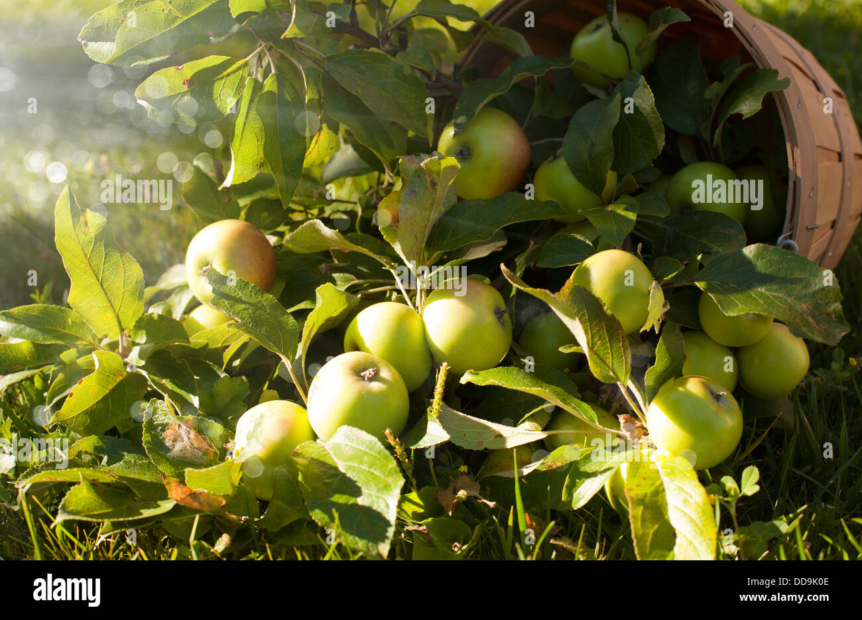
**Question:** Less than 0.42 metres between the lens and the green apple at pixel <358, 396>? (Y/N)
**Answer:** N

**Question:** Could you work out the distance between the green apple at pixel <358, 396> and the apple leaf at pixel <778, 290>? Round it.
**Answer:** 0.29 metres

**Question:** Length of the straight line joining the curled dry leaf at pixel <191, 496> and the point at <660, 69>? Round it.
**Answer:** 0.53 metres

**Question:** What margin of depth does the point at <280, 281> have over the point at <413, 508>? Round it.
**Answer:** 0.17 metres

